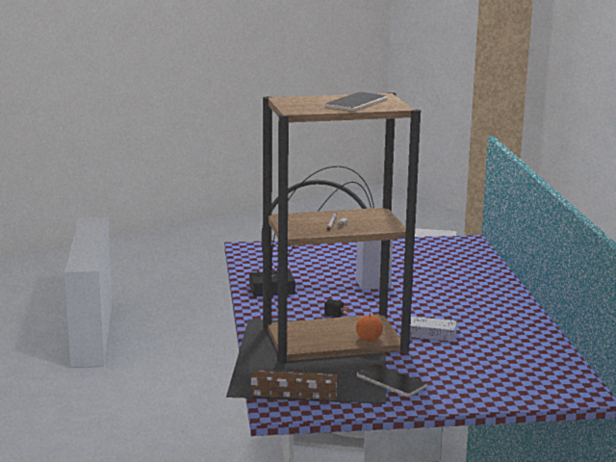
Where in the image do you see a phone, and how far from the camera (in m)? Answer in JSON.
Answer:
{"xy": [355, 101], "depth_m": 2.404}

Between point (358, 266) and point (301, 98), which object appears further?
point (358, 266)

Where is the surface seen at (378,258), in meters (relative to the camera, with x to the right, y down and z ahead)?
(0.188, 0.073, 2.892)

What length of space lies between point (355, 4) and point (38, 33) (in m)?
1.897

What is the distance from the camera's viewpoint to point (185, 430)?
3.799m

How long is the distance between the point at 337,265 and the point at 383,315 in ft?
1.353

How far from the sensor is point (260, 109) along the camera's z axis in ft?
19.722

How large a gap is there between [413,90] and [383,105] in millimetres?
3964

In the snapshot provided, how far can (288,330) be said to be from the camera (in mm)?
2614

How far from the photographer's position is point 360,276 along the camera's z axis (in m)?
2.921

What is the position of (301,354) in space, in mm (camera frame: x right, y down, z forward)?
(-14, 283, 2498)

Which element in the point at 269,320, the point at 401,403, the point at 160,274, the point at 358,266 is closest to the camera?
the point at 401,403

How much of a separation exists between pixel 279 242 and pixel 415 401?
45.2 centimetres

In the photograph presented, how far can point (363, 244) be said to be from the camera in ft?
9.420

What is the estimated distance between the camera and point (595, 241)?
8.017 feet

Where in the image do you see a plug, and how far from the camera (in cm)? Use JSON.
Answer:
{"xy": [335, 308], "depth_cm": 273.1}

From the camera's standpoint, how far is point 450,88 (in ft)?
19.840

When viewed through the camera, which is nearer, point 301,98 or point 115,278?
point 301,98

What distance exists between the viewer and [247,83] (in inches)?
232.95
